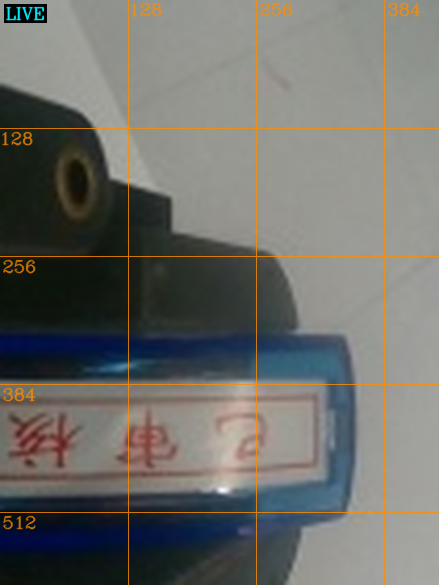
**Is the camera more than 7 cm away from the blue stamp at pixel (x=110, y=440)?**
yep

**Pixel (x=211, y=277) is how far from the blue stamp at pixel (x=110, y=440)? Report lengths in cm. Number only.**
1.8

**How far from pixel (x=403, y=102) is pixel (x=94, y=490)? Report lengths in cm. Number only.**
26.7

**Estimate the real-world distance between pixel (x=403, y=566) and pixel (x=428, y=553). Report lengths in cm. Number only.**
1.3

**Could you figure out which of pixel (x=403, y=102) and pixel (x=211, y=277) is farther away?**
pixel (x=403, y=102)

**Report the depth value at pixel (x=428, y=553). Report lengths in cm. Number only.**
31.6

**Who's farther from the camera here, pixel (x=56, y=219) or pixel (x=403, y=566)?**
pixel (x=403, y=566)

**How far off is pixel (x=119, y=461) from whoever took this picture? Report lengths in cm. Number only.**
8.5

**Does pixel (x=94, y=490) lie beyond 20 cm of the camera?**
nope

